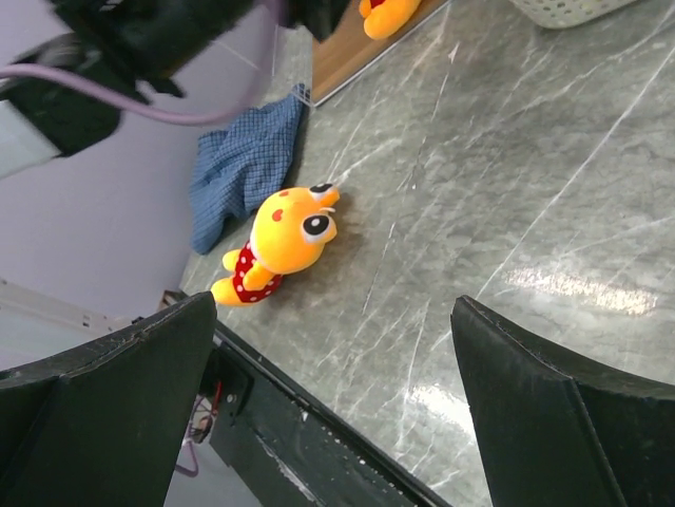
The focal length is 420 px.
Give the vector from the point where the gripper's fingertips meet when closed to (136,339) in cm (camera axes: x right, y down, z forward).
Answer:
(-4.5, 0.3, -5.0)

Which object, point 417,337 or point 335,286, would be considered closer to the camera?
point 417,337

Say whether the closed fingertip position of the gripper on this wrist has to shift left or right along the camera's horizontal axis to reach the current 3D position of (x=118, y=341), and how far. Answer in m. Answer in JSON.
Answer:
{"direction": "left", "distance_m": 0.048}

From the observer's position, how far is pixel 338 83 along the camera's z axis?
1.970 ft

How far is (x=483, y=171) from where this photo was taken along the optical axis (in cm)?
39.1

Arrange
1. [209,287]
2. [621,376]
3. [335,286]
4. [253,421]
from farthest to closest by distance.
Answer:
[209,287] > [253,421] > [335,286] > [621,376]

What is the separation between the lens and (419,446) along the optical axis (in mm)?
358

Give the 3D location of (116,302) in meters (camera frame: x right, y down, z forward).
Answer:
(-0.438, 0.097, 0.788)

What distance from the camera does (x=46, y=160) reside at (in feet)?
1.01

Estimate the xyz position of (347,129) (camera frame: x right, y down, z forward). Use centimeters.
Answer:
(0.3, -16.7, 56.6)

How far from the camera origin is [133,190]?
770 mm

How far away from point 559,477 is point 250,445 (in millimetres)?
508

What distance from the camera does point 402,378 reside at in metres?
0.39

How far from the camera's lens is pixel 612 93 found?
1.069ft

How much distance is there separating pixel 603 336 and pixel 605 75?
0.21m

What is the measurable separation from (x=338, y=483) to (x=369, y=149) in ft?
1.23

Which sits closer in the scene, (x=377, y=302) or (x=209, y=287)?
(x=377, y=302)

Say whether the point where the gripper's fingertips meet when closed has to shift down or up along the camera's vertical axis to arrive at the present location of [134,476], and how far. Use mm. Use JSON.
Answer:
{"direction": "down", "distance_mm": 34}

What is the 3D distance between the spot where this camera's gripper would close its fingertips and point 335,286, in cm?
34.3

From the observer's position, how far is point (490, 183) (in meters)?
0.38

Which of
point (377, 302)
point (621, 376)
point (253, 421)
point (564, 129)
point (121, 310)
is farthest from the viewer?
point (121, 310)

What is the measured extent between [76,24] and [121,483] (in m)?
0.29

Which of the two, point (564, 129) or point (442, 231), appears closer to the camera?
point (564, 129)

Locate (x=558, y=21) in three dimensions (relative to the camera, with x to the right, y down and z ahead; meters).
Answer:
(0.185, -0.200, 0.357)

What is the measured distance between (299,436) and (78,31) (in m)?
0.42

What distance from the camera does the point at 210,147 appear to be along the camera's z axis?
0.69m

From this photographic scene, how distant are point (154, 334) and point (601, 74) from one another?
38.4 centimetres
